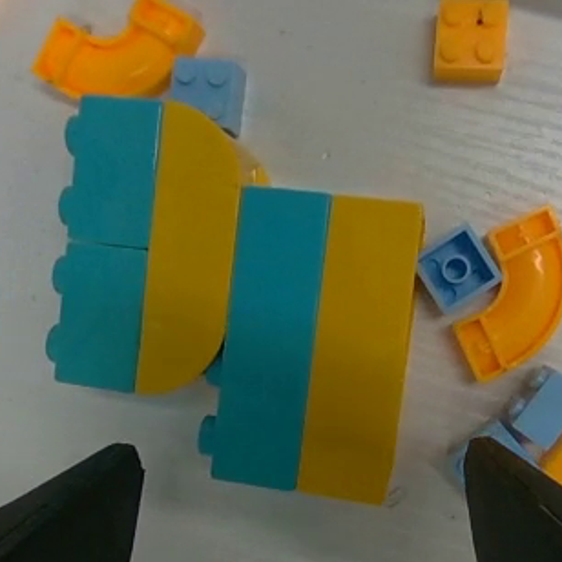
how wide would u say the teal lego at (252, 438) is approx. 18 millimeters
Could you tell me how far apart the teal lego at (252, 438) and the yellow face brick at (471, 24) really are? approx. 105 millimeters
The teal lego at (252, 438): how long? approx. 63 millimeters
